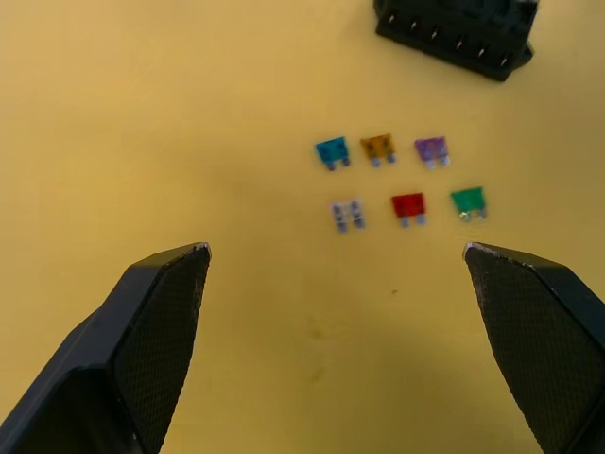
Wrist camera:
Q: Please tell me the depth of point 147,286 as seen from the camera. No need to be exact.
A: 3 inches
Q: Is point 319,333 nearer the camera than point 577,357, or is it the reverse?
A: point 577,357
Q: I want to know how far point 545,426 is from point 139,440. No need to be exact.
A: 3 inches
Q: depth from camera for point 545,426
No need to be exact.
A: 3 inches
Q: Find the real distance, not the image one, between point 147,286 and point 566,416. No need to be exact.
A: 3 inches
